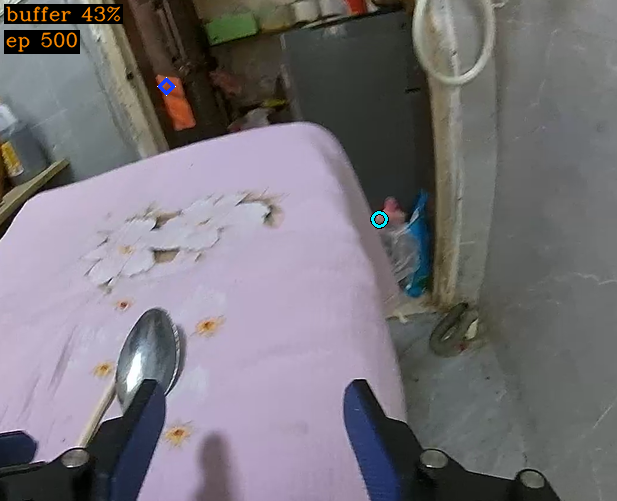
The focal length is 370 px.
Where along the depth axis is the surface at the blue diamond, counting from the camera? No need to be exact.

approximately 139 cm

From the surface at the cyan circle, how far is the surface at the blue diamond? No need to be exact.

approximately 105 cm

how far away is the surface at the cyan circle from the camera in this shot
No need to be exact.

approximately 129 cm

